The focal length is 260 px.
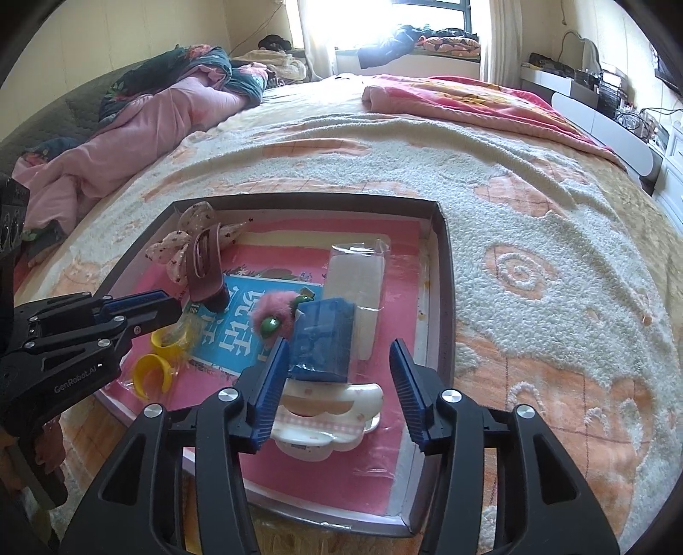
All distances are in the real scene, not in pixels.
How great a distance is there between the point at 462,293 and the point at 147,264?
0.318 metres

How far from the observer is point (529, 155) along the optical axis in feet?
1.061

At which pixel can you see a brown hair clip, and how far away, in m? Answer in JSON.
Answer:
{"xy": [205, 267], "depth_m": 0.188}

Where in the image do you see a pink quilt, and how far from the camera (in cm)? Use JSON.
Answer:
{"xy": [141, 124], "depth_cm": 51.7}

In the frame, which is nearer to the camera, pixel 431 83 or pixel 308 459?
pixel 308 459

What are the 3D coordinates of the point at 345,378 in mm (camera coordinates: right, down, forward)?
(4, 48, 121)

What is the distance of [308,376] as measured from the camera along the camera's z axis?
0.123m

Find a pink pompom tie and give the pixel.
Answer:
(273, 318)

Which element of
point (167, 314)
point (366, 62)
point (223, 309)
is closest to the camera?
point (167, 314)

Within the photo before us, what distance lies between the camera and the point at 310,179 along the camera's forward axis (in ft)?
1.081

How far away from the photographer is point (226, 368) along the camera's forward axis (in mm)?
159

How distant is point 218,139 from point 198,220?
18.86 inches

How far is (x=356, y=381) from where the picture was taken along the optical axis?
0.486ft

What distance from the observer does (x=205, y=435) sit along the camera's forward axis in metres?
0.056

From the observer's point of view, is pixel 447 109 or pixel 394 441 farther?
pixel 447 109

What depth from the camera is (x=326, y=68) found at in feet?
5.929

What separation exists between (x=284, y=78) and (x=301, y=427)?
220.6 cm

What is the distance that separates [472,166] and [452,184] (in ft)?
0.220

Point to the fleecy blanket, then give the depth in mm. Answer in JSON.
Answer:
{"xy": [534, 256], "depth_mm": 191}

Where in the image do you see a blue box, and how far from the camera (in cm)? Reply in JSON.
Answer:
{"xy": [325, 337], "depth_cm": 12.7}

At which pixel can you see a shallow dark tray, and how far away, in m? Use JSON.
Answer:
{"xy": [442, 265], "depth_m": 0.167}

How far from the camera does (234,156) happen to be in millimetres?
409

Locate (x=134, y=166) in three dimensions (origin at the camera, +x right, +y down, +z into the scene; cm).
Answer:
(-61.0, -33.9, 55.1)
